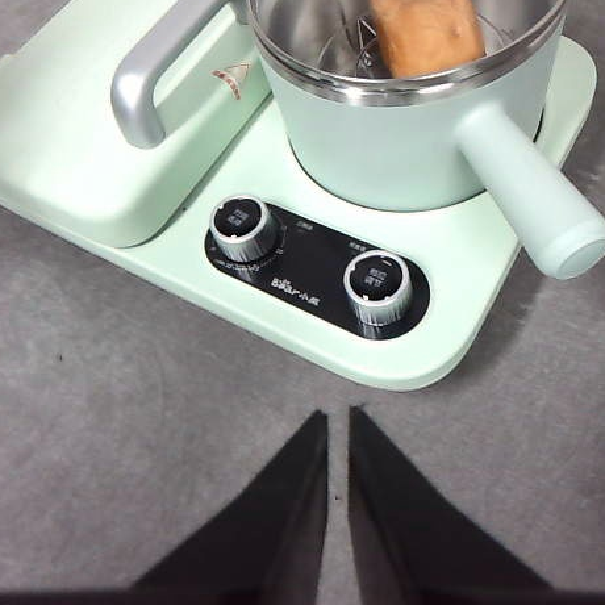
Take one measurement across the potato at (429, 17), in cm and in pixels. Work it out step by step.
Actual span ≈ 4.8 cm
Endpoints: (377, 29), (474, 7)
Span in the image = sqrt((474 - 377)^2 + (29 - 7)^2) = 99 px
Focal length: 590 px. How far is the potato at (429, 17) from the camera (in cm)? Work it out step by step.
Distance = focal length * actual span / span in the image = 590 * 4.8 / 99 = 28.6 cm
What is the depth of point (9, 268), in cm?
42.0
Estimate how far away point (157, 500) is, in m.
0.325
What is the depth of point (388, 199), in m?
0.317
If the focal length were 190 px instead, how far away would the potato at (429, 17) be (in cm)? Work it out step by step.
Distance = focal length * actual span / span in the image = 190 * 4.8 / 99 = 9.2 cm
